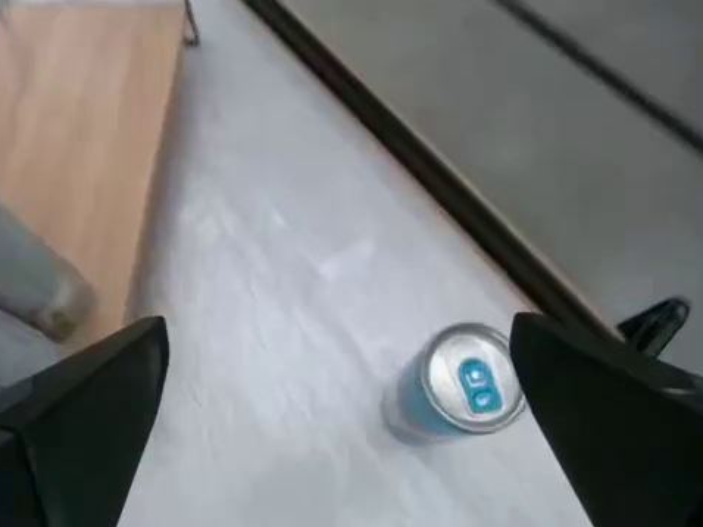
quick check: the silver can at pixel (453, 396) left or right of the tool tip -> right
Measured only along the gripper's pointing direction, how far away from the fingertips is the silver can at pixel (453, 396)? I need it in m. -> 0.096
